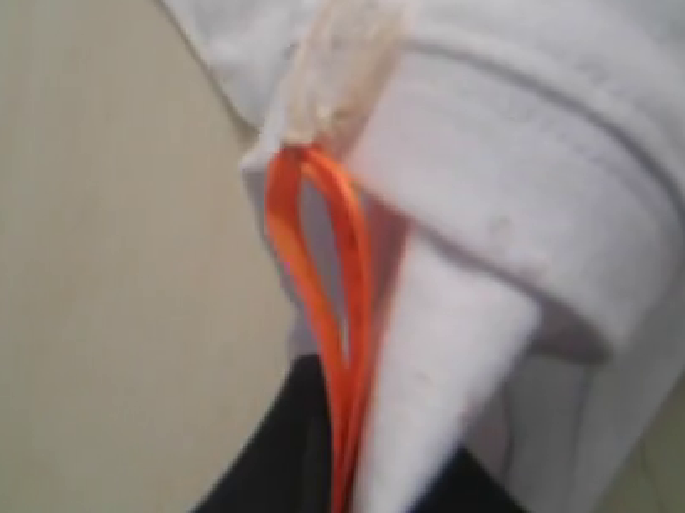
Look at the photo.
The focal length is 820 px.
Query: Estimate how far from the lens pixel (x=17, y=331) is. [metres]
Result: Approximately 0.384 m.
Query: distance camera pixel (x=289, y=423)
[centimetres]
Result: Approximately 9.7 cm.
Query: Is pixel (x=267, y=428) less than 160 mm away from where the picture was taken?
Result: Yes.
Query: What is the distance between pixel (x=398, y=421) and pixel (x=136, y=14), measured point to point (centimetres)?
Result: Approximately 27.0 cm.
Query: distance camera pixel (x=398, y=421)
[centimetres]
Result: Approximately 9.6 cm.
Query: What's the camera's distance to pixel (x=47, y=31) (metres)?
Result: Approximately 0.344 m.
